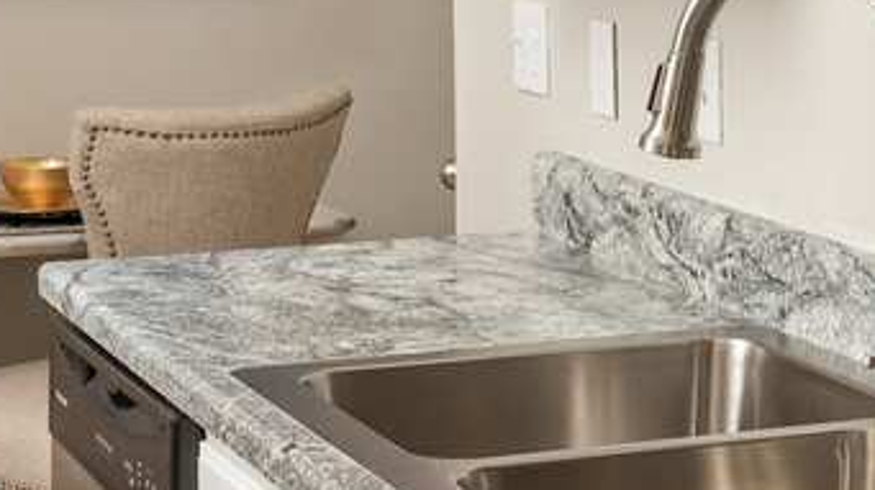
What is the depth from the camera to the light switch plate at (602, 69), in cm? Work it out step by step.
Edge pixels: (603, 18), (604, 118)
Physical span across the view ≈ 11.7 cm
Apparent span = √((604 - 603)² + (118 - 18)²) = 100 px
Focal length ≈ 2460 px
Distance from the camera = focal length · physical span / apparent span = 2460 · 11.7 / 100 = 287.8 cm
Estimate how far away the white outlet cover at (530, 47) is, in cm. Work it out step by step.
Edge pixels: (529, 0), (531, 94)
Physical span across the view ≈ 12.1 cm
Apparent span = √((531 - 529)² + (94 - 0)²) = 94 px
Distance from the camera = focal length · physical span / apparent span = 2460 · 12.1 / 94 = 316.7 cm
